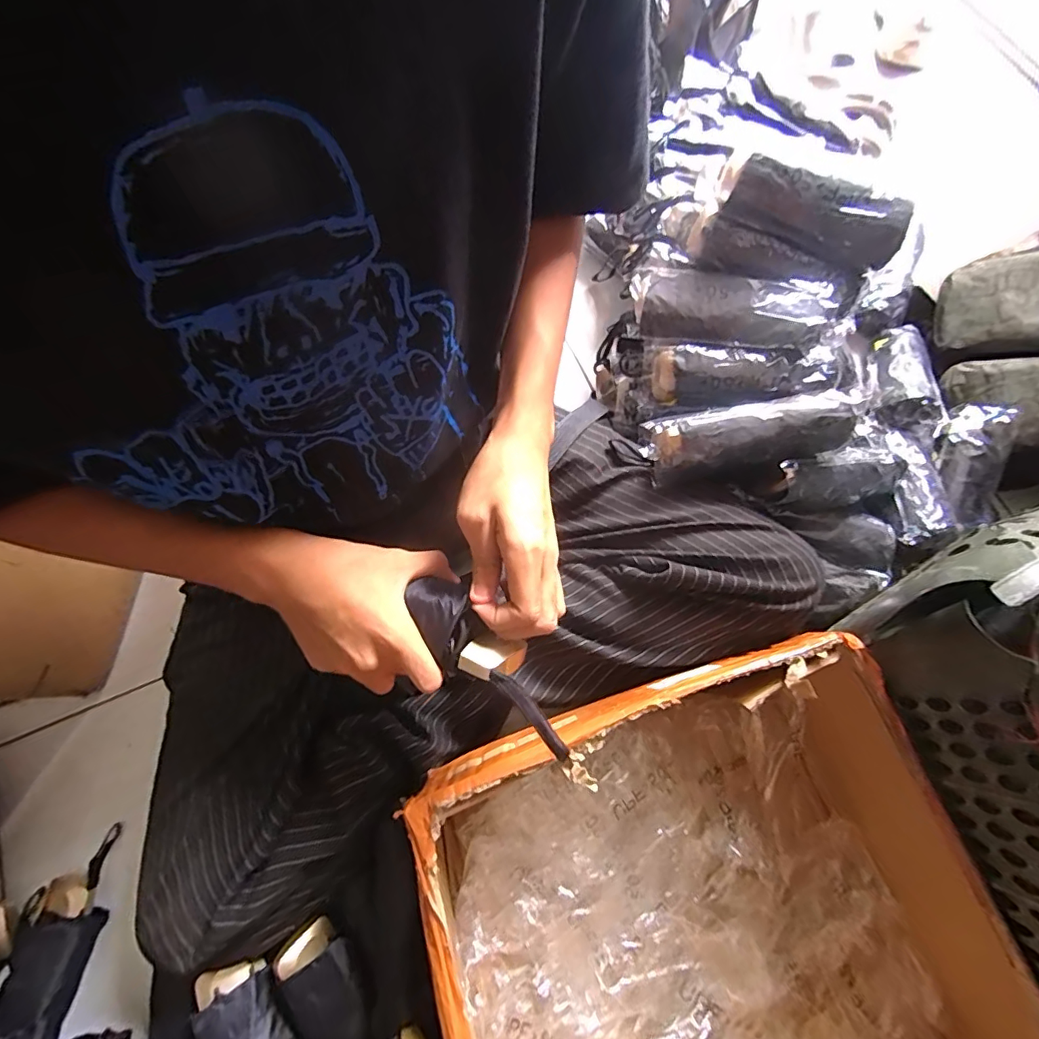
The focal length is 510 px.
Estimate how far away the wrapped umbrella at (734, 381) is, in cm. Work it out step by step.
Opposite edges: (647, 377), (844, 377)
Real size ≈ 19.7 cm
Size in pixels = 844 - 647 = 197 px
Distance = focal length × real size / size in pixels = 510 × 19.7 / 197 = 51.0 cm
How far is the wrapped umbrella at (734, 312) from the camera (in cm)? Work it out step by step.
Opposite edges: (630, 298), (837, 315)
Real size ≈ 20.3 cm
Size in pixels = √((837 - 630)² + (315 - 298)²) = 208 px
Distance = focal length × real size / size in pixels = 510 × 20.3 / 208 = 49.8 cm
